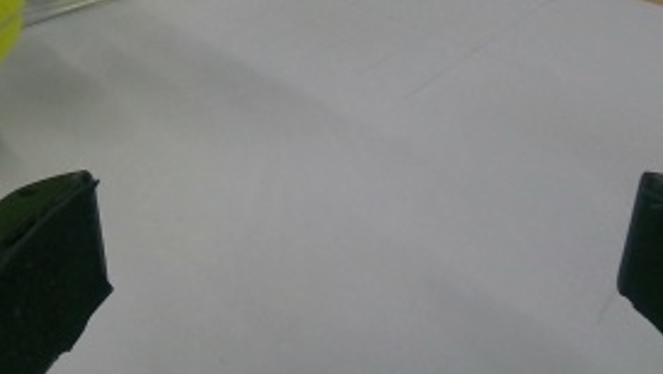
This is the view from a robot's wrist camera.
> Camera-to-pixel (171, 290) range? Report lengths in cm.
~17.0 cm.
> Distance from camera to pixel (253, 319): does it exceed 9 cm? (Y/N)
Y.
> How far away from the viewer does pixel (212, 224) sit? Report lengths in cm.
~19.2 cm.
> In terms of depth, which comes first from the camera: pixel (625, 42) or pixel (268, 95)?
Pixel (268, 95).
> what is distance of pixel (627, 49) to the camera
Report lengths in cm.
~31.0 cm.
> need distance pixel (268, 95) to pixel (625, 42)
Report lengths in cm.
~22.0 cm.
